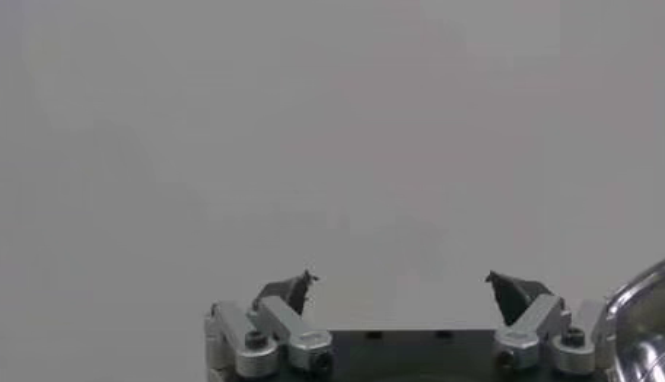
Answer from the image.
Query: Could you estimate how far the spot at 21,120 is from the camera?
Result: roughly 23.0 inches
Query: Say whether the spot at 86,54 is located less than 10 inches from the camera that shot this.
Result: no
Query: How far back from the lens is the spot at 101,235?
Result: roughly 23.4 inches
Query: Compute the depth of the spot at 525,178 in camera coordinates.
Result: roughly 23.6 inches
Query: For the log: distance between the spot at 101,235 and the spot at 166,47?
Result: roughly 9.3 inches
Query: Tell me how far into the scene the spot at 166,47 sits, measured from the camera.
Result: roughly 22.6 inches
